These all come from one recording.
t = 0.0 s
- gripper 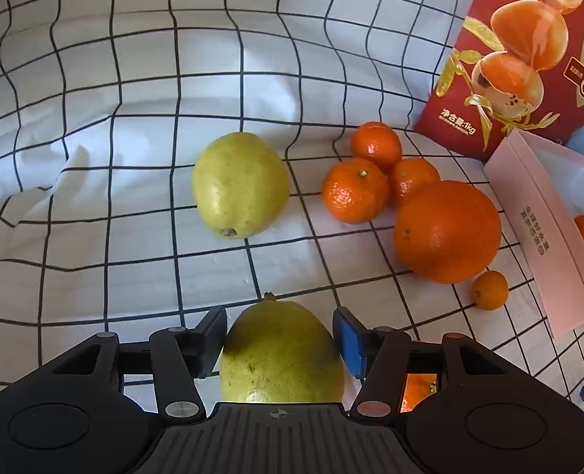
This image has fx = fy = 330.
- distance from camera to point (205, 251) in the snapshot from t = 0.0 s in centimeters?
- 20.4 cm
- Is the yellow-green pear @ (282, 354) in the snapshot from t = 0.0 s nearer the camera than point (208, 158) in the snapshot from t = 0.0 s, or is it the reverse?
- The yellow-green pear @ (282, 354) in the snapshot from t = 0.0 s
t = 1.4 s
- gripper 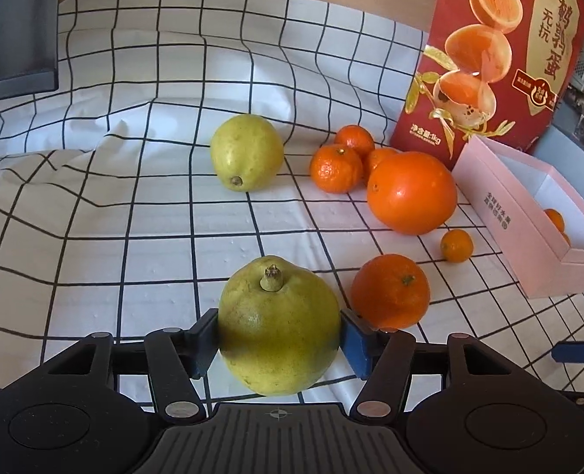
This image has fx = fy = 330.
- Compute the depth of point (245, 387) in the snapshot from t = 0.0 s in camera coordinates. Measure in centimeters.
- 11.1 cm
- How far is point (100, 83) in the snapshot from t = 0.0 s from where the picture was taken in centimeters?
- 19.4 cm
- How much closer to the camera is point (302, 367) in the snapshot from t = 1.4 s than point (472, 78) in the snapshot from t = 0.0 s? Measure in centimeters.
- 13.3 cm
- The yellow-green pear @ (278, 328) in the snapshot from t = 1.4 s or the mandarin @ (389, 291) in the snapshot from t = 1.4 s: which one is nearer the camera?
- The yellow-green pear
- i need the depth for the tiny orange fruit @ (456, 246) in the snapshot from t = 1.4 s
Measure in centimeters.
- 24.8 cm
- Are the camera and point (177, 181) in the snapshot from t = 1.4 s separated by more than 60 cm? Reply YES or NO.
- NO
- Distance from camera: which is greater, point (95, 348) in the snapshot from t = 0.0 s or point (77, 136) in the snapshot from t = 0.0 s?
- Point (77, 136) in the snapshot from t = 0.0 s
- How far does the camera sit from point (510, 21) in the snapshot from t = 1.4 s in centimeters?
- 25.2 cm
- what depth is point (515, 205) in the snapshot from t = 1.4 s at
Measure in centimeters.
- 27.2 cm
